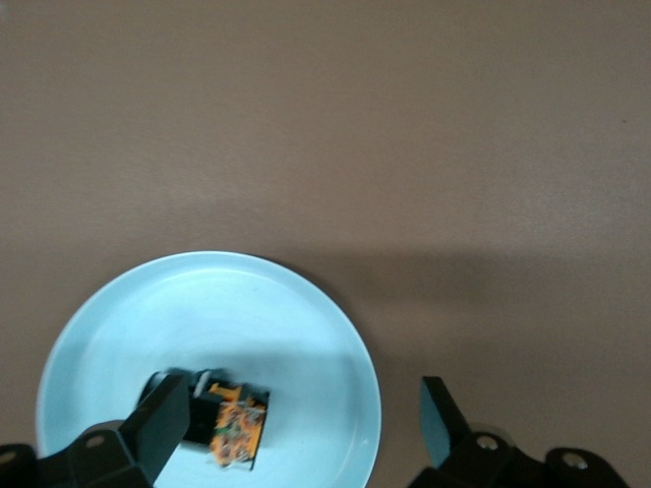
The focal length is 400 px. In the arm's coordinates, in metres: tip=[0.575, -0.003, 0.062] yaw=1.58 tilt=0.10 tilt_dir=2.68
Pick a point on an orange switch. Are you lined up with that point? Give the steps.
Orange switch: at (228, 422)
Going straight down, the gripper lands at: (306, 355)
Gap right in the picture: about -0.041 m
Gap up in the picture: about -0.029 m
Picture right, in the arm's axes = (cos(yaw), sin(yaw)) = (cos(1.58), sin(1.58)) = (-0.009, 1.000)
Picture up, in the arm's axes = (-sin(yaw), cos(yaw)) = (-1.000, -0.009)
Move = gap right * picture right + gap up * picture up = -0.041 * (-0.009, 1.000) + (-0.029) * (-1.000, -0.009) = (0.029, -0.041) m
Goal = tip + move = (0.575, -0.003) + (0.029, -0.041) = (0.604, -0.044) m
Distance to move = sqrt(0.029^2 + (-0.041)^2) = 0.050 m
Lined up (within 0.02 m)? 0.050 >= 0.02, so no
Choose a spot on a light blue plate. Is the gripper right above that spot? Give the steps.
Light blue plate: at (202, 314)
Going straight down, the gripper lands at: (306, 355)
Gap right in the picture: about -0.060 m
Gap up in the picture: about 0.026 m
Picture right, in the arm's axes = (cos(yaw), sin(yaw)) = (cos(1.58), sin(1.58)) = (-0.009, 1.000)
Picture up, in the arm's axes = (-sin(yaw), cos(yaw)) = (-1.000, -0.009)
Move = gap right * picture right + gap up * picture up = -0.060 * (-0.009, 1.000) + 0.026 * (-1.000, -0.009) = (-0.025, -0.060) m
Goal = tip + move = (0.575, -0.003) + (-0.025, -0.060) = (0.550, -0.063) m
Distance to move = sqrt((-0.025)^2 + (-0.060)^2) = 0.065 m
Lined up (within 0.02 m)? 0.065 >= 0.02, so no
